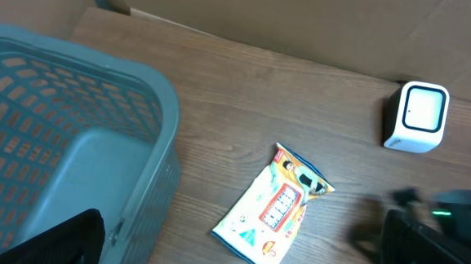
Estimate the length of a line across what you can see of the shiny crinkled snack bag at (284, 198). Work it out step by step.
Real size ≈ 22.0 cm
Edges: (241, 257), (310, 164)
Apparent size = √((310 − 241)² + (257 − 164)²) = 116 px
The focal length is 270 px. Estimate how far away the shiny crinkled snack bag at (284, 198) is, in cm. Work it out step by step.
Distance from the camera = focal length × real size ÷ apparent size = 270 × 22.0 ÷ 116 = 51.2 cm
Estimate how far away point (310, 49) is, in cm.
61.1
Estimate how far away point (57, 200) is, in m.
0.496
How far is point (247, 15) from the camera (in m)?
0.586
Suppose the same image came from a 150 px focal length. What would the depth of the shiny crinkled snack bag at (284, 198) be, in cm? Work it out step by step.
Distance from the camera = focal length × real size ÷ apparent size = 150 × 22.0 ÷ 116 = 28.4 cm
